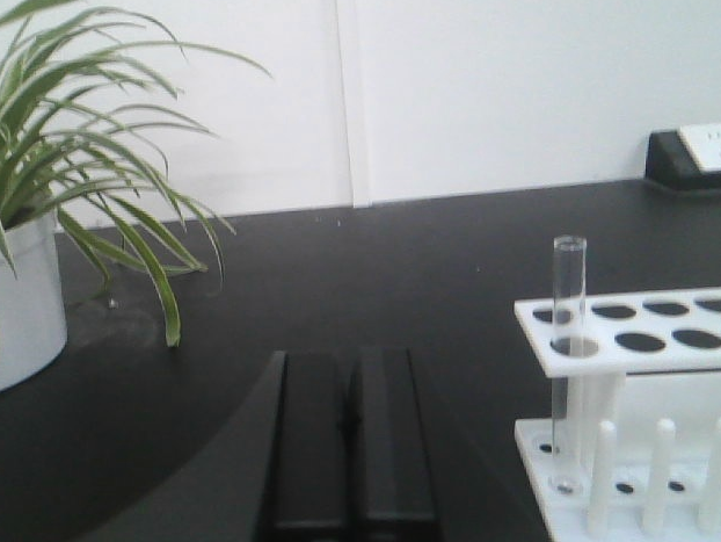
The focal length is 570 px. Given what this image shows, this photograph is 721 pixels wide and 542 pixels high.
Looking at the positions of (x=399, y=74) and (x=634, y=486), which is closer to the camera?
(x=634, y=486)

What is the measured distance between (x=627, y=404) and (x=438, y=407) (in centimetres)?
23.5

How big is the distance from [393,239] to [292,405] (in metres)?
0.611

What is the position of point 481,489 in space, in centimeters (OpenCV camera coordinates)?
(1.6, 2.9, 7.7)

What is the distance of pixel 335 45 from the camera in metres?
0.766

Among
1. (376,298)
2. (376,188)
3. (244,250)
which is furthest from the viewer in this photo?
(376,188)

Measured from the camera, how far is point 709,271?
0.576 m

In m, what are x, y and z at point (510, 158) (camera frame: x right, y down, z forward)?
(0.222, -0.167, 0.851)

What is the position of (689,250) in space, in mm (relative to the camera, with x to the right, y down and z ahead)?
(349, -23, 624)

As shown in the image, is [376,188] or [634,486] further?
[376,188]

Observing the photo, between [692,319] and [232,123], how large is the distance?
2.119ft

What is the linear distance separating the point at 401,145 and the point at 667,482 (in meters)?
0.620

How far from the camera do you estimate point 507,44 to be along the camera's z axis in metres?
0.785

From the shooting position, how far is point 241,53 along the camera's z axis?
762 mm

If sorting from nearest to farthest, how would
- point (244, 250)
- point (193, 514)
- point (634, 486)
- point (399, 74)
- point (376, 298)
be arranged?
point (193, 514) < point (634, 486) < point (376, 298) < point (244, 250) < point (399, 74)

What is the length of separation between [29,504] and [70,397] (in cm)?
11.0

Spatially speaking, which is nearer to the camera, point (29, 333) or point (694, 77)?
point (29, 333)

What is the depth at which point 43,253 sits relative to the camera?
46.6 cm

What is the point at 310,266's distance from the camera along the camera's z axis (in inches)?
25.58

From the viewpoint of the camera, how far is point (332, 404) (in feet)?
0.326

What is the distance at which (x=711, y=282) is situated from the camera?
0.552m

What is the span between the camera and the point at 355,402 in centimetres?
9.9

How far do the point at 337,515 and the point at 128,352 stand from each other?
0.470 metres
